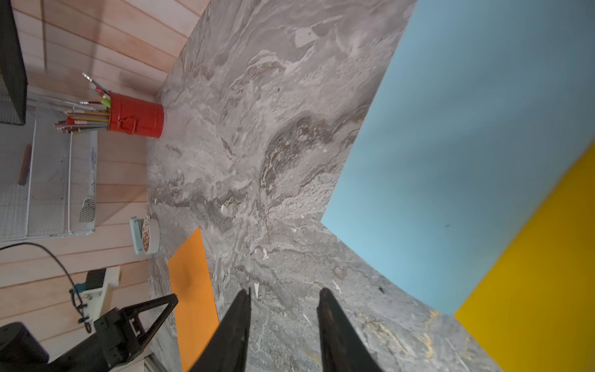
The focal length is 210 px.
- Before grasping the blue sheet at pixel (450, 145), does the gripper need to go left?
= no
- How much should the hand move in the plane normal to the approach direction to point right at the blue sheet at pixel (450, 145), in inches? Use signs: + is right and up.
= [4.4, 1.8]
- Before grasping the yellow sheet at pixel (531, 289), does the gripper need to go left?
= no
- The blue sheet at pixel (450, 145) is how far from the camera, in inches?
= 5.7
